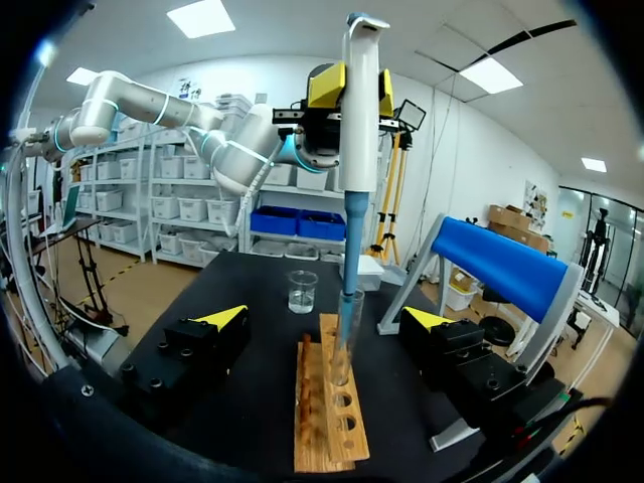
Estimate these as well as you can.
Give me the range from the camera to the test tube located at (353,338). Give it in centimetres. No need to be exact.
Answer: About 18 centimetres
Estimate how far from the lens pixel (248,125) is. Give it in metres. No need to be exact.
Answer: About 0.32 metres
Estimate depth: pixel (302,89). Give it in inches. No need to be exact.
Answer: About 79 inches
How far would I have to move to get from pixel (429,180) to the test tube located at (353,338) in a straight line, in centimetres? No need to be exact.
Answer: About 270 centimetres
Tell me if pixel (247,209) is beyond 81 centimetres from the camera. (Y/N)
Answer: Y
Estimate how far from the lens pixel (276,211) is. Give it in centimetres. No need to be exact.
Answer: About 229 centimetres
